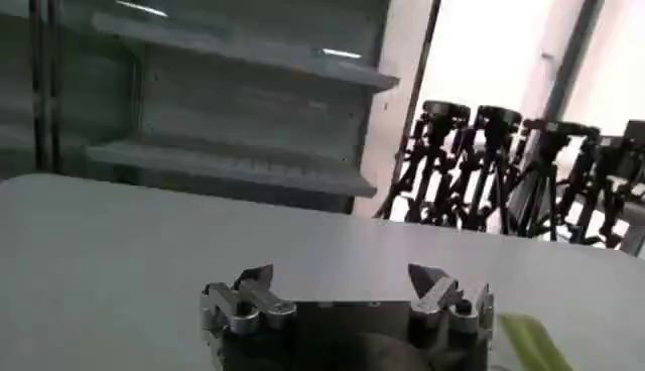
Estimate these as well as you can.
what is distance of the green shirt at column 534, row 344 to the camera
0.34 meters

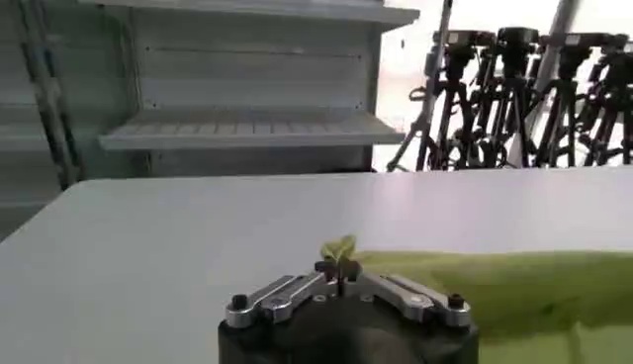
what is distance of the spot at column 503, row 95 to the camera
1.29 meters

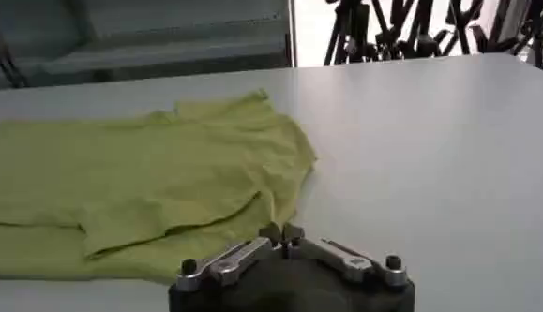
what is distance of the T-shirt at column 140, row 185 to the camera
0.34 meters

